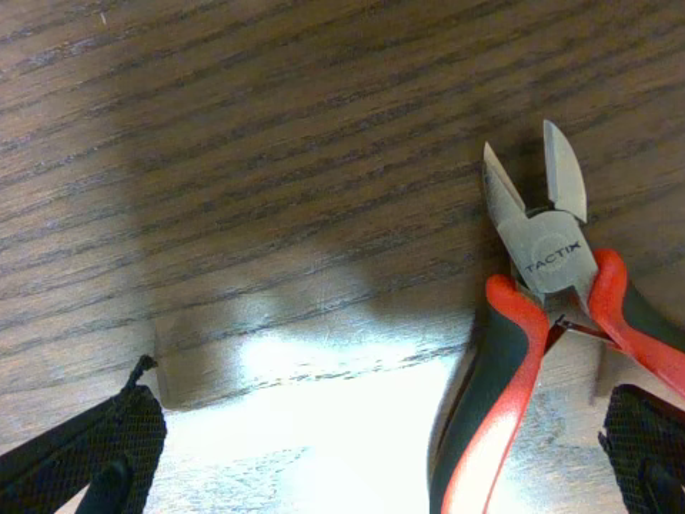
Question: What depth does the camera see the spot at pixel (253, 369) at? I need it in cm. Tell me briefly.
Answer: Depth: 10.2 cm.

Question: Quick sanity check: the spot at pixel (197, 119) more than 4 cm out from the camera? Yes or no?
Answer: Yes

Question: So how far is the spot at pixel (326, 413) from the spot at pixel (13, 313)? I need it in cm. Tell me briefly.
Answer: It's about 6.9 cm.

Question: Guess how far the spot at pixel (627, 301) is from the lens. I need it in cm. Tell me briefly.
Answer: The camera is 8.1 cm from the spot at pixel (627, 301).

